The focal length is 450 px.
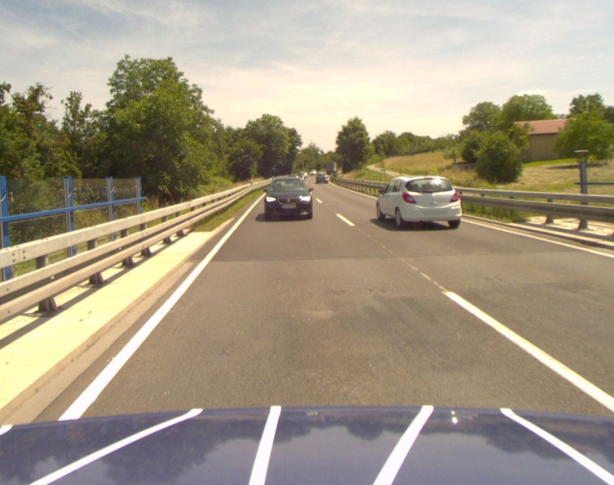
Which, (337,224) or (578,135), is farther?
(578,135)

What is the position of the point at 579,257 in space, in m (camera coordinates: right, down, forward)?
(5.55, 0.25, 9.81)

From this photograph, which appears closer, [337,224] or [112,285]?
[112,285]

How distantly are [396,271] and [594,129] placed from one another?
196 feet

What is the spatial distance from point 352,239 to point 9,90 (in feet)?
65.2

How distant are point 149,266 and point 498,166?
4552 centimetres

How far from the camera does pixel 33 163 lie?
73.0 feet

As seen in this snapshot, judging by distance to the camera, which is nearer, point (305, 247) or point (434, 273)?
point (434, 273)

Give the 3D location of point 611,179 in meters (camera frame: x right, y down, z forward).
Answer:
(29.92, -6.46, 46.36)

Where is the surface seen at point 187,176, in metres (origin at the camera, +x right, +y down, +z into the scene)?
(-9.10, -4.96, 32.81)

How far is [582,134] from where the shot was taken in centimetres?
5772

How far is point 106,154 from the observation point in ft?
116

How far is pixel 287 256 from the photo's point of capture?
9.36 m

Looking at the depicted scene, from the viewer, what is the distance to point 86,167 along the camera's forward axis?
108 feet

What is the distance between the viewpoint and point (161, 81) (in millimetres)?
34435

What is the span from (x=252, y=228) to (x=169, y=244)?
185 inches

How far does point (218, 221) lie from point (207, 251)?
5.63m

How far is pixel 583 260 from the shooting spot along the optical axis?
964cm

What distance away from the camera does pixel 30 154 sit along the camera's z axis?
20.8 m

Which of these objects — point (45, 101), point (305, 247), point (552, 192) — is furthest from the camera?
point (552, 192)

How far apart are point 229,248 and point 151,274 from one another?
297cm

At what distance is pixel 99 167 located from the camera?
3375 centimetres

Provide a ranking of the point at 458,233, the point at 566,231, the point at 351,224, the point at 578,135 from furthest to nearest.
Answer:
the point at 578,135, the point at 351,224, the point at 566,231, the point at 458,233
